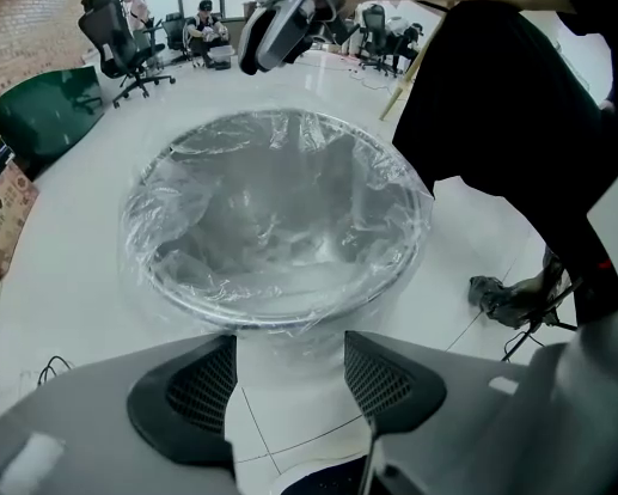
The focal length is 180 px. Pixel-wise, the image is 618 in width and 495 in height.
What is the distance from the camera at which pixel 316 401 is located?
284mm

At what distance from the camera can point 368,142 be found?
0.621 ft

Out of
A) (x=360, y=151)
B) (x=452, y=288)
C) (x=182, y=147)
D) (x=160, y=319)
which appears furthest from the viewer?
(x=452, y=288)

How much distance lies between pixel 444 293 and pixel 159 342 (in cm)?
72.2

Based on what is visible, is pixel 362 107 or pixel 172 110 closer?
pixel 172 110

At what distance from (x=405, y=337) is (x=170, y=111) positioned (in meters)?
1.60

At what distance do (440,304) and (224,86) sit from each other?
187.6 cm

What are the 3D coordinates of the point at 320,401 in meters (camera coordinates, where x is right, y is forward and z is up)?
(0.029, 0.286, -0.294)

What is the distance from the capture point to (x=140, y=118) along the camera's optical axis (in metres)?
0.75

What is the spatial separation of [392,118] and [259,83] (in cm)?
107.5

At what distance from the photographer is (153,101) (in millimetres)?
920

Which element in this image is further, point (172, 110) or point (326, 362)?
point (172, 110)

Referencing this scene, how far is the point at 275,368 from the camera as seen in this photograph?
0.993 feet

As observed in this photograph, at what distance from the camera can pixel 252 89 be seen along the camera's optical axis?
40.74 inches

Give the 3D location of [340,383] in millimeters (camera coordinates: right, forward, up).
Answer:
(66, 306, -266)

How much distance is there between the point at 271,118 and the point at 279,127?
22 millimetres

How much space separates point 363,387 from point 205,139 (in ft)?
0.84

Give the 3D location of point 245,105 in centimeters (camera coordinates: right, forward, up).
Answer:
(-35.0, 84.8, 82.9)

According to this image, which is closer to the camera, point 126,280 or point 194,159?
point 194,159

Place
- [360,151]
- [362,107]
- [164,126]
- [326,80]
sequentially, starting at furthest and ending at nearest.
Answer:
[326,80], [362,107], [164,126], [360,151]

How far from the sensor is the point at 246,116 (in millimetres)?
176

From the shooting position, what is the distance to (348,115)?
3.029ft

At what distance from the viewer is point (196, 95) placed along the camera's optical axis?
37.51 inches
